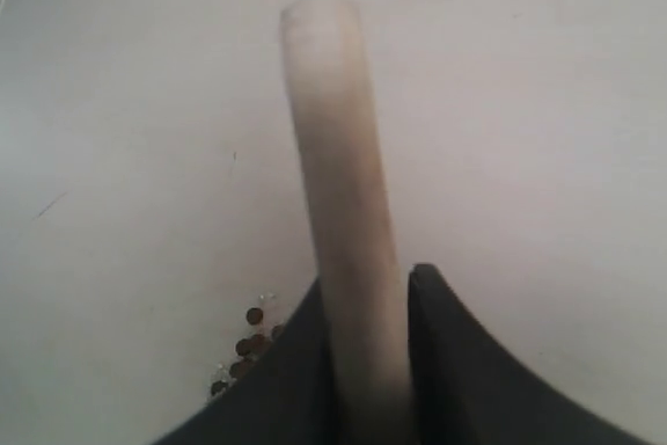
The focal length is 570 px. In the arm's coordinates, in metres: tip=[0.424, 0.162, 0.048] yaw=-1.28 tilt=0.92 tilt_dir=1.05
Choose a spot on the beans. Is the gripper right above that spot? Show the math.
Beans: pixel (249, 340)
Where the gripper would land: (533, 311)
Gap right in the image: about -0.139 m
Gap up in the image: about -0.016 m
Image right, in the arm's axes = (cos(yaw), sin(yaw)) = (cos(-1.28), sin(-1.28)) = (0.287, -0.958)
Image up, in the arm's axes = (-sin(yaw), cos(yaw)) = (0.958, 0.287)
Move = gap right * image right + gap up * image up = -0.139 * (0.287, -0.958) + (-0.016) * (0.958, 0.287) = (-0.055, 0.129) m
New position = tip + move = (0.424, 0.162) + (-0.055, 0.129) = (0.369, 0.291) m
Length of the move = sqrt((-0.055)^2 + 0.129^2) = 0.140 m
Lined up (within 0.02 m)? 0.140 >= 0.02, so no
